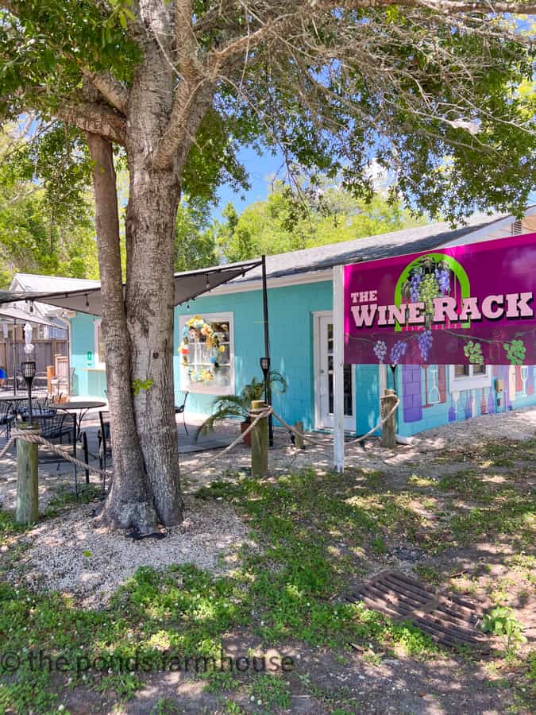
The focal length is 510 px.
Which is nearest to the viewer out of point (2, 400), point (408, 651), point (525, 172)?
point (408, 651)

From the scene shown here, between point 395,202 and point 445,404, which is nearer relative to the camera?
point 395,202

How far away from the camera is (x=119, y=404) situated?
4559mm

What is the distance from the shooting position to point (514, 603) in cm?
354

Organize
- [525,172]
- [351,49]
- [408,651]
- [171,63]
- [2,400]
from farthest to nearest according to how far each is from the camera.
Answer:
[2,400], [525,172], [351,49], [171,63], [408,651]

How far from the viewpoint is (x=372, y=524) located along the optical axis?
491cm

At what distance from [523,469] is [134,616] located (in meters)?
5.64

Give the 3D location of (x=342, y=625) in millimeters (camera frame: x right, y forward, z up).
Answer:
(473, 3236, -1698)

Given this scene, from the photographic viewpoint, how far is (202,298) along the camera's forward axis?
471 inches

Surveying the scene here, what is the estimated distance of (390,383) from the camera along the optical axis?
28.1ft

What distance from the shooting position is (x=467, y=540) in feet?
15.0

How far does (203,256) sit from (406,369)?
18917mm

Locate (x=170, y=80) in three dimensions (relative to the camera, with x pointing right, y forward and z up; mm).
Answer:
(-909, 4754, 2575)

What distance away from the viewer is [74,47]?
4109mm

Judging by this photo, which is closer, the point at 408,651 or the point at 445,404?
the point at 408,651

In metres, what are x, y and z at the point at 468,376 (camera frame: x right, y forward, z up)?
(4.15, 10.55, -0.39)

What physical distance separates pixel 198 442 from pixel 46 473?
8.64 feet

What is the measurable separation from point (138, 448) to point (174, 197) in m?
2.31

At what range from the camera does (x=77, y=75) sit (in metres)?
5.05

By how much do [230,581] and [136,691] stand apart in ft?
4.01

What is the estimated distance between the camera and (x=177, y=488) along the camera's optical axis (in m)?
4.77

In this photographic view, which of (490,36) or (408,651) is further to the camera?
(490,36)

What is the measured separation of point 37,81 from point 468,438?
798 centimetres
